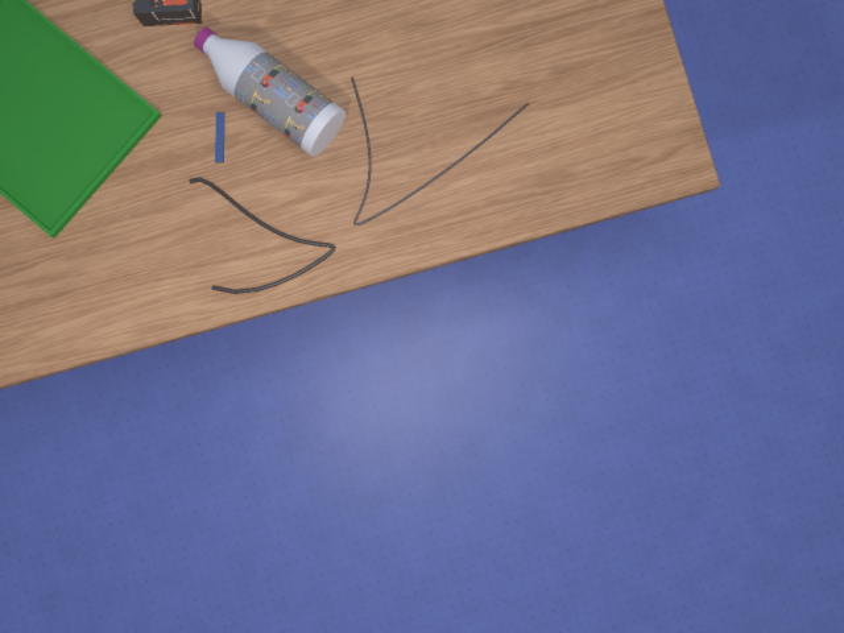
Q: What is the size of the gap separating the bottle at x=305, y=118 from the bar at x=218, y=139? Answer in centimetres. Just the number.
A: 2.8
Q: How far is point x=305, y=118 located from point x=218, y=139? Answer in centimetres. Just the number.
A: 13.7
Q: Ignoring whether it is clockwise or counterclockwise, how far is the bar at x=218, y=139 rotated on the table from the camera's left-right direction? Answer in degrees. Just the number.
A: 90
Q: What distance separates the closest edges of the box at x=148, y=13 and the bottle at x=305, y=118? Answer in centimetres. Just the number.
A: 2.7
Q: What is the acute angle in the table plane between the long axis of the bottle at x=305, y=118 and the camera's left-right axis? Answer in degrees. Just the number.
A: 38
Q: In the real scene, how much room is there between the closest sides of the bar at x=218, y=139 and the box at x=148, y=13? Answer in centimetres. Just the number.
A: 12.0
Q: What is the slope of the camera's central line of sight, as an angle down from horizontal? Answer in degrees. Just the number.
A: 86
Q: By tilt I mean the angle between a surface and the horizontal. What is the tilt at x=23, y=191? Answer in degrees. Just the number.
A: 0
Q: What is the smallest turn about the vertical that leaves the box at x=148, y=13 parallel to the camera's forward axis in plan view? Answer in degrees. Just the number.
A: 88
